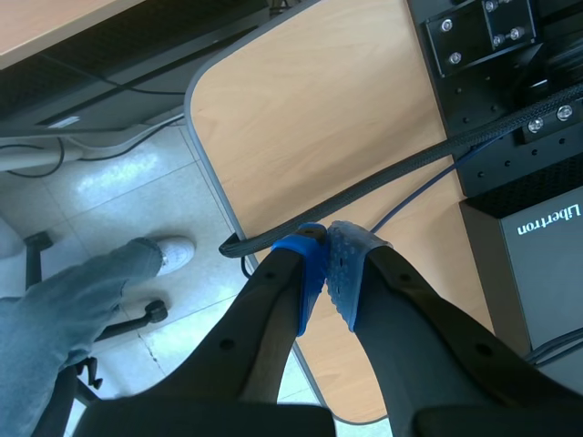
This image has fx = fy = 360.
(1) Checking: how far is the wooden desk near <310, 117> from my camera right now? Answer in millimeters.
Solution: 360
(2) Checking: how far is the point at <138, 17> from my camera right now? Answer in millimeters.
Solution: 464
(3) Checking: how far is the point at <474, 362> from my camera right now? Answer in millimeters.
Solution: 63
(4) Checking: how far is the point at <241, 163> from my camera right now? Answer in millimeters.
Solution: 369
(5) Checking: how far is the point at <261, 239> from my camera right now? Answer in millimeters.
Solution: 374
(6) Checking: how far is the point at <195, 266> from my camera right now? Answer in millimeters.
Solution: 1174
